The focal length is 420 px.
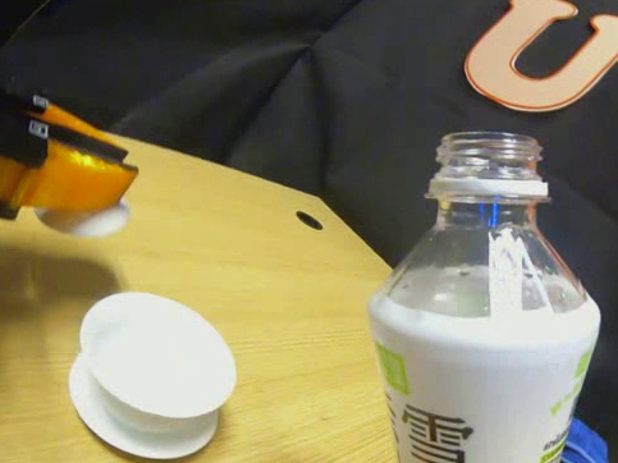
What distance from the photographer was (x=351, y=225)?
32.17 inches

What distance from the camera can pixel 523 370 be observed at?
2.52 inches

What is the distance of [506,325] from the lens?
0.218 ft

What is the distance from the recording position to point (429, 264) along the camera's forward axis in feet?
0.282

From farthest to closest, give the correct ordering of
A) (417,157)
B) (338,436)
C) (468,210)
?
(417,157) → (338,436) → (468,210)

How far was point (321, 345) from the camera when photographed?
15.56 inches

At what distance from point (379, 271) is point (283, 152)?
17.75 inches

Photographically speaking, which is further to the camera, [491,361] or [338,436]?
[338,436]

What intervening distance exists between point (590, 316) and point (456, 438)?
42 millimetres

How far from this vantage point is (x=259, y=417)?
0.887ft

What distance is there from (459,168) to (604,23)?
2.441ft

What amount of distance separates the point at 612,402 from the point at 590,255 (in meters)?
0.253

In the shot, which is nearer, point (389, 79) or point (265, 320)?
point (265, 320)

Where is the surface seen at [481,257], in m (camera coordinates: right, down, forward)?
(0.035, 0.006, 0.079)

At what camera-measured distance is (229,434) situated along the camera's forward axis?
244mm

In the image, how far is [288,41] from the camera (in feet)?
2.922

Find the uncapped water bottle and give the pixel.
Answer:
[480,377]

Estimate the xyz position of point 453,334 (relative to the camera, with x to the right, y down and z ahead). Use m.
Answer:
(0.026, 0.021, 0.070)
